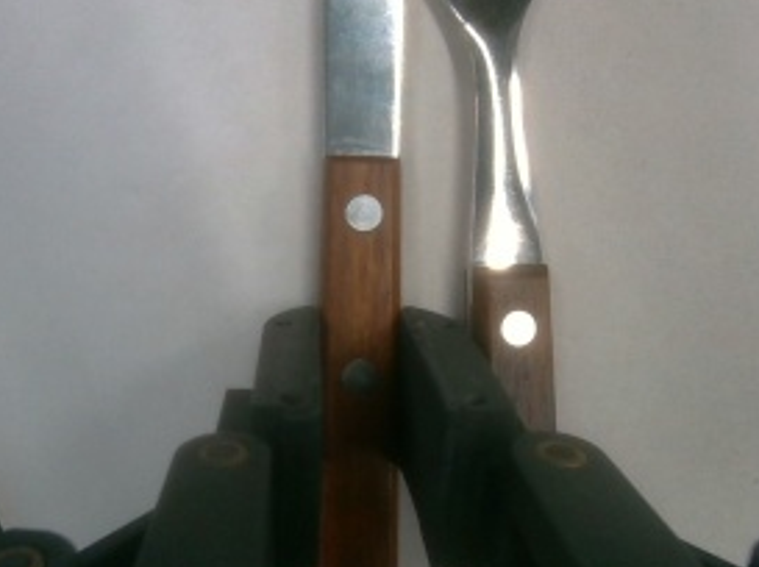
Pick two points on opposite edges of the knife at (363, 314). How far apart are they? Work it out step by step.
True size ≈ 1.0 cm
Edges: (325, 313), (397, 315)
Apparent size = √((397 − 325)² + (315 − 313)²) = 72 px
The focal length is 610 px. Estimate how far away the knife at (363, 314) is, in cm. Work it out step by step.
Depth = focal length × true size / apparent size = 610 × 1.0 / 72 = 8.5 cm
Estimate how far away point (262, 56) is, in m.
0.109
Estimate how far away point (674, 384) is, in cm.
11.1
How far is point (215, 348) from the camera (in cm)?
11.1
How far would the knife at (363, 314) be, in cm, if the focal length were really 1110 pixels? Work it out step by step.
Depth = focal length × true size / apparent size = 1110 × 1.0 / 72 = 15.4 cm
